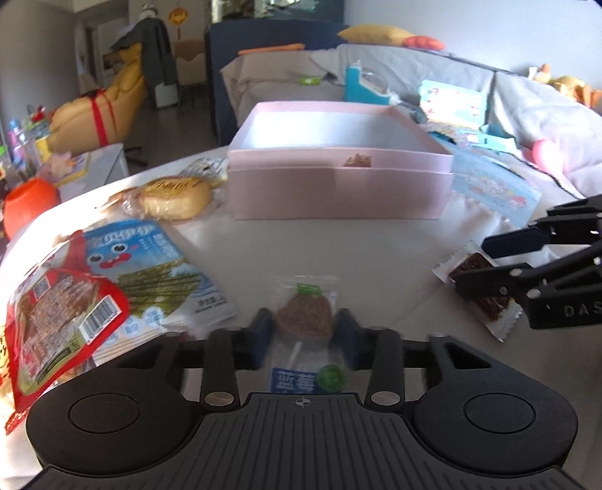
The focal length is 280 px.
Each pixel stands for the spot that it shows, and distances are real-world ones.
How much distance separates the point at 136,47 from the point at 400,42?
1507mm

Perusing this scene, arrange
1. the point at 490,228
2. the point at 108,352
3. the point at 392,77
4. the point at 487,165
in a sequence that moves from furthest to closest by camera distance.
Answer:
the point at 392,77
the point at 487,165
the point at 490,228
the point at 108,352

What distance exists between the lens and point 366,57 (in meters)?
1.269

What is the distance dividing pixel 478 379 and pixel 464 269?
0.130m

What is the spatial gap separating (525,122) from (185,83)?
294.8 centimetres

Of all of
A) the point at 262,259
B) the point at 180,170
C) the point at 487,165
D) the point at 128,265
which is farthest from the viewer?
the point at 487,165

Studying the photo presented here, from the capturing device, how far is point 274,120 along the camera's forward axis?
0.332m

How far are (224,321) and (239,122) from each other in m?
1.636

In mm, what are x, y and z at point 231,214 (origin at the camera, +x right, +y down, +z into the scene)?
(-65, -32, 257)

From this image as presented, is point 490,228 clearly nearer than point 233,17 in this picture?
Yes

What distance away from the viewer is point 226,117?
169.4cm

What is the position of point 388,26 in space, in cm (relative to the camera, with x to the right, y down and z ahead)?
(46.4, -118.9, 110.4)

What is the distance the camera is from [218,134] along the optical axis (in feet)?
5.918

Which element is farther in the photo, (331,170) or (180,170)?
(180,170)

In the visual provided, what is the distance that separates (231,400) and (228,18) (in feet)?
6.828

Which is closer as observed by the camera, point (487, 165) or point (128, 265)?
point (128, 265)

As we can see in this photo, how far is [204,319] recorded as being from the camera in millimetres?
156

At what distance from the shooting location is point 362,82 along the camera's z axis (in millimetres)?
881

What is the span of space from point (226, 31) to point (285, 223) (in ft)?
5.773

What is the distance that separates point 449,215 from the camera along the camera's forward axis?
257mm

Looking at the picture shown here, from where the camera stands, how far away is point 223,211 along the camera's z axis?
261 mm

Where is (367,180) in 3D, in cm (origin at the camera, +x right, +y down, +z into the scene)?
(5.4, -5.6, 22.2)

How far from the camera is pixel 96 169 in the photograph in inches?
26.66
